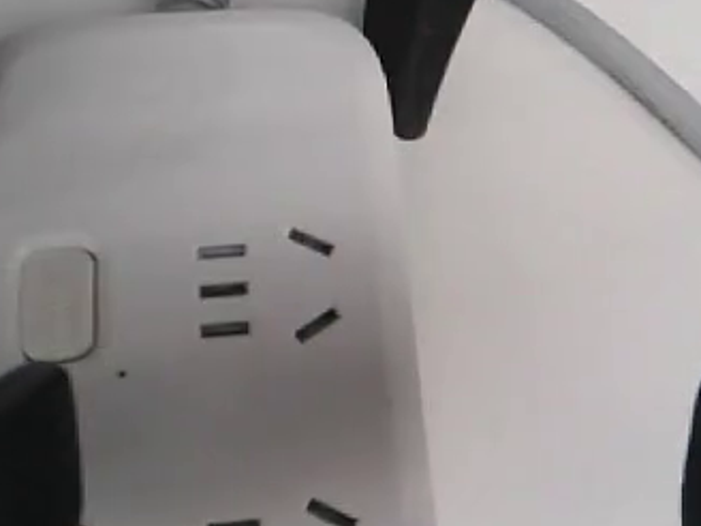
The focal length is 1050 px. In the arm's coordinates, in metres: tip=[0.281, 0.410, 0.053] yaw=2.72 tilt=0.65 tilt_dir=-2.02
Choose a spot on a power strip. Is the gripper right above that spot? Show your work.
Power strip: pixel (182, 178)
Going straight down, the gripper lands at: (366, 505)
Gap right in the image ≈ -0.031 m
Gap up in the image ≈ 0.050 m
Image right, in the arm's axes = (cos(yaw), sin(yaw)) = (cos(2.72), sin(2.72)) = (-0.912, 0.409)
Image up, in the arm's axes = (-sin(yaw), cos(yaw)) = (-0.409, -0.912)
Move = gap right × image right + gap up × image up = -0.031 × (-0.912, 0.409) + 0.050 × (-0.409, -0.912) = (0.008, -0.058) m
New position = tip + move = (0.281, 0.410) + (0.008, -0.058) = (0.289, 0.352) m
Length of the move = √(0.008² + (-0.058)²) = 0.059 m
Lined up (within 0.02 m)? 0.059 ≥ 0.02, so no
